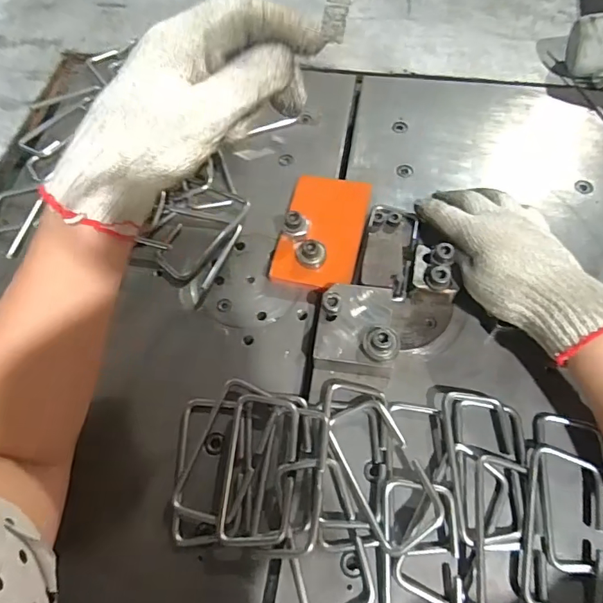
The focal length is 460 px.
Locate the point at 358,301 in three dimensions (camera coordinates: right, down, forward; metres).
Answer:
(0.048, 0.000, 0.383)

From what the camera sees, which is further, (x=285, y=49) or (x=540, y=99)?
(x=540, y=99)

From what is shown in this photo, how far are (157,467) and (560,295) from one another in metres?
0.33

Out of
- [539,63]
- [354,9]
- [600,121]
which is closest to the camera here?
[600,121]

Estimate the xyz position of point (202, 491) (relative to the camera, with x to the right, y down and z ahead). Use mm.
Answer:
(-76, 146, 359)

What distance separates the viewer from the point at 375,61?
0.57 meters

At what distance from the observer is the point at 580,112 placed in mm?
498

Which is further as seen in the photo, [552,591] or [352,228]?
[352,228]

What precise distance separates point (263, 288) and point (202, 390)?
0.11 metres

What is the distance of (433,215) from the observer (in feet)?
1.35

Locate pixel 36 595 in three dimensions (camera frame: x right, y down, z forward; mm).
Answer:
(-148, 164, 265)

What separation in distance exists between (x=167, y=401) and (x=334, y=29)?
1.698 feet

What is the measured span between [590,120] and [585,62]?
72 mm

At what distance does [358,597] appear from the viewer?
0.32 metres

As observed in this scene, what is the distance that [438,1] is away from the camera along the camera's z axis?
622 mm

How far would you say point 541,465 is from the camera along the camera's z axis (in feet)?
1.12

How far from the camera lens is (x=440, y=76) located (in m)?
0.55

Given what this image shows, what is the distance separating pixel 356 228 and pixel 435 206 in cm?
7.7

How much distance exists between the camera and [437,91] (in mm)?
534

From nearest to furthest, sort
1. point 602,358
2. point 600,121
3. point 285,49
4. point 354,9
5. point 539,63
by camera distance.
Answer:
point 285,49 < point 602,358 < point 600,121 < point 539,63 < point 354,9

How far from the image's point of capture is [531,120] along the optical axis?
1.652ft

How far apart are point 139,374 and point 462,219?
11.99 inches

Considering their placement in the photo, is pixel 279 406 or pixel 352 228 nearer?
pixel 279 406
